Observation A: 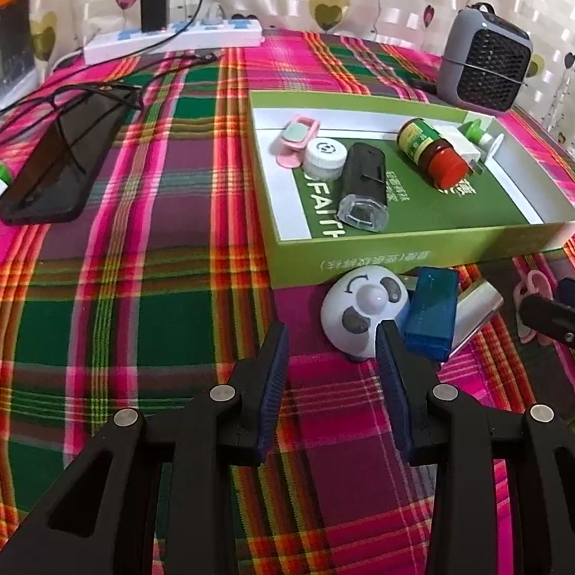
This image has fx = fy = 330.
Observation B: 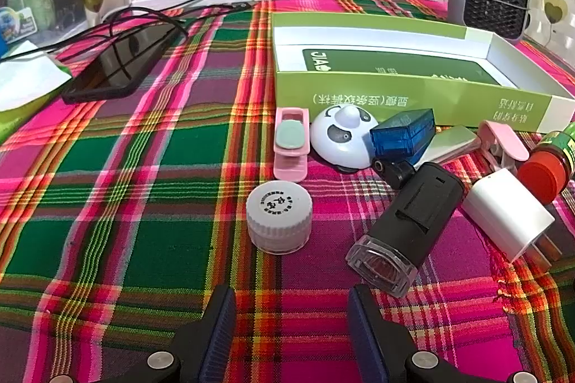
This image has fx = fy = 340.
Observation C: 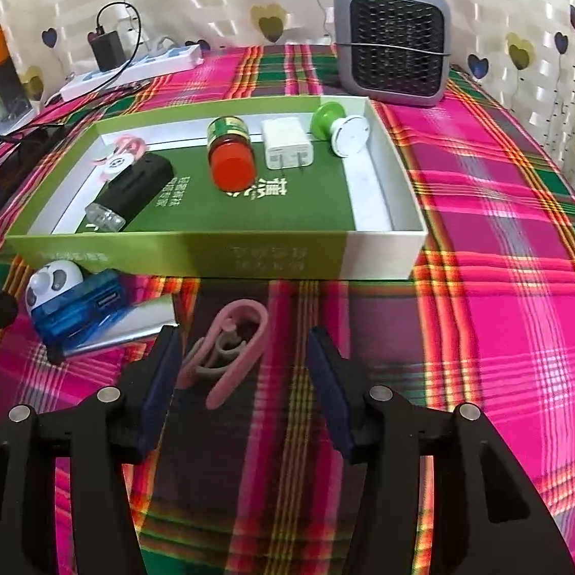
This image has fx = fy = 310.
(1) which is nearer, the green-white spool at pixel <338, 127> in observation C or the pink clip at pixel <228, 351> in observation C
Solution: pink clip
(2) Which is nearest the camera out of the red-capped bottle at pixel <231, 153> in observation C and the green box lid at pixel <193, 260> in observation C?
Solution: green box lid
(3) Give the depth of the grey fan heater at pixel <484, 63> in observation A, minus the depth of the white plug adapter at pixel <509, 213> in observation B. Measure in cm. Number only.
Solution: 17.3
